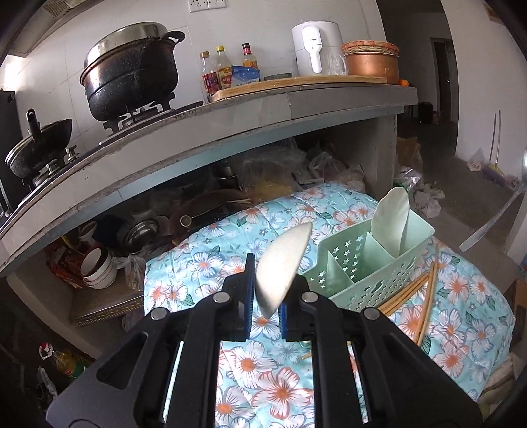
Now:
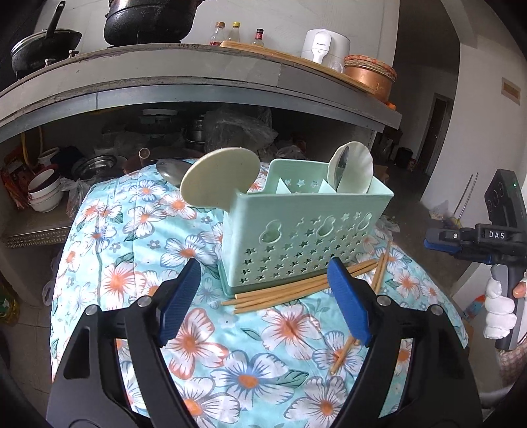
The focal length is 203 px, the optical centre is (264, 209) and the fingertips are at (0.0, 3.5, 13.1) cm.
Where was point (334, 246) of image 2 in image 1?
[387, 289]
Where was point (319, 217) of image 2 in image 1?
[370, 285]
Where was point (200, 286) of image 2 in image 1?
[280, 347]
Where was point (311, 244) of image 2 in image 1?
[366, 299]
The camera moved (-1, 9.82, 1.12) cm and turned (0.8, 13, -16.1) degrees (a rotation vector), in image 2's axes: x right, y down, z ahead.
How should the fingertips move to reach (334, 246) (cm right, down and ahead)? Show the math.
In image 1: (387, 289)
Lens distortion: too large to triangulate
Estimated depth ~ 23.2 cm
Right of the camera ~ 8.4 cm
Down from the camera ~ 4.5 cm
From the fingertips = (right, down, depth) - fingertips = (8.4, 4.5, 23.2) - (0.0, 3.5, 13.1) = (8.4, 1.0, 10.1) cm
Between the fingers? no
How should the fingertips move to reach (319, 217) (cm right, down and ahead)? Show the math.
In image 1: (370, 285)
Lens distortion: too large to triangulate
Estimated depth ~ 18.4 cm
Right of the camera = (x - centre x) * depth / focal length = (319 - 264) * 18.4 / 203 = 5.0 cm
Down from the camera = (y - centre y) * depth / focal length = (217 - 209) * 18.4 / 203 = 0.7 cm
From the fingertips = (right, down, depth) - fingertips = (5.0, 0.7, 18.4) - (0.0, 3.5, 13.1) = (5.0, -2.8, 5.3) cm
Between the fingers? no
